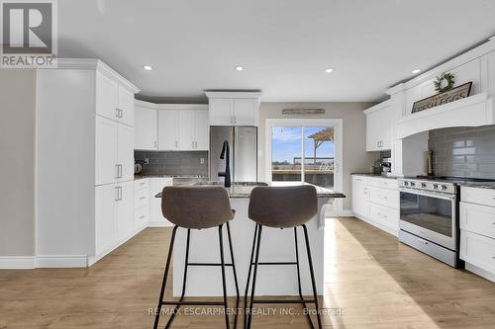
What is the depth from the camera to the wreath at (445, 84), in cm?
303.3
